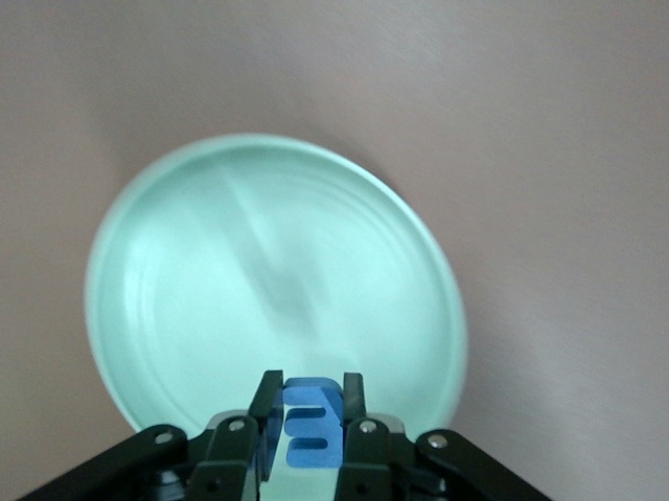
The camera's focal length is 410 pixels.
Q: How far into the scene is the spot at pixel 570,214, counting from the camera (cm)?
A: about 19.7 cm
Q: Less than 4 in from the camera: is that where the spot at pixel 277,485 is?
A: no
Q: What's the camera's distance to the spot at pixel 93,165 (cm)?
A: about 23.1 cm
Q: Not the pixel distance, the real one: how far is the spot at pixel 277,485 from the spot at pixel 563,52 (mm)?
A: about 271 mm
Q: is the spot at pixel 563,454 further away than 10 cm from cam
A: yes
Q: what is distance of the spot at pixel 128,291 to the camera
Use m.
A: about 0.231 m
